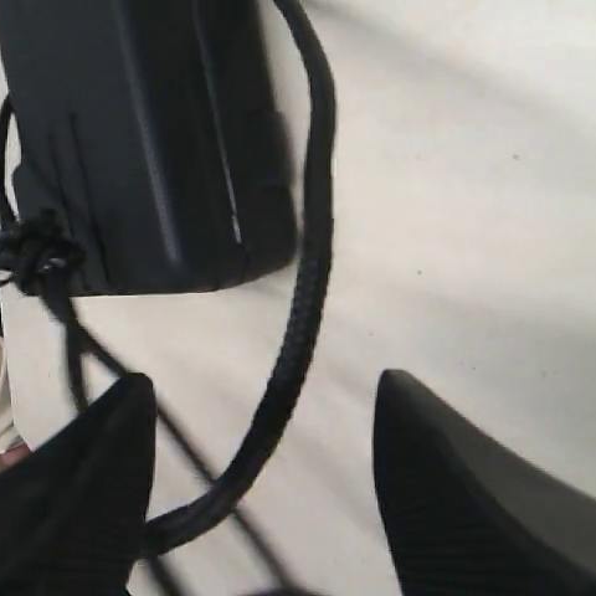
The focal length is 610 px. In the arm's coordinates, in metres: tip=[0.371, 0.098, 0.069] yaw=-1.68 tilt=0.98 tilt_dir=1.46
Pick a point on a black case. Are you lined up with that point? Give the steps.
Black case: at (135, 138)
Where the gripper would land, going straight down: (527, 338)
Offset right in the picture ≈ -0.125 m
Offset up in the picture ≈ 0.042 m
Picture right, in the arm's axes = (cos(yaw), sin(yaw)) = (cos(-1.68), sin(-1.68)) = (-0.109, -0.994)
Picture up, in the arm's axes = (-sin(yaw), cos(yaw)) = (0.994, -0.109)
Move = offset right * picture right + offset up * picture up = -0.125 * (-0.109, -0.994) + 0.042 * (0.994, -0.109) = (0.055, 0.120) m
New position = tip + move = (0.371, 0.098) + (0.055, 0.120) = (0.426, 0.218) m
Length of the move = sqrt(0.055^2 + 0.120^2) = 0.132 m
Lined up (within 0.02 m)? 0.132 >= 0.02, so no
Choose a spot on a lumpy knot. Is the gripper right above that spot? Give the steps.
Lumpy knot: at (35, 253)
Where the gripper would land, going straight down: (527, 338)
Offset right in the picture ≈ -0.218 m
Offset up in the picture ≈ -0.027 m (as if seen from straight overhead; perspective puts the point's pixel above the landing spot)
Picture right, in the arm's axes = (cos(yaw), sin(yaw)) = (cos(-1.68), sin(-1.68)) = (-0.109, -0.994)
Picture up, in the arm's axes = (-sin(yaw), cos(yaw)) = (0.994, -0.109)
Move = offset right * picture right + offset up * picture up = -0.218 * (-0.109, -0.994) + (-0.027) * (0.994, -0.109) = (-0.003, 0.220) m
New position = tip + move = (0.371, 0.098) + (-0.003, 0.220) = (0.368, 0.318) m
Length of the move = sqrt((-0.003)^2 + 0.220^2) = 0.220 m
Lined up (within 0.02 m)? 0.220 >= 0.02, so no
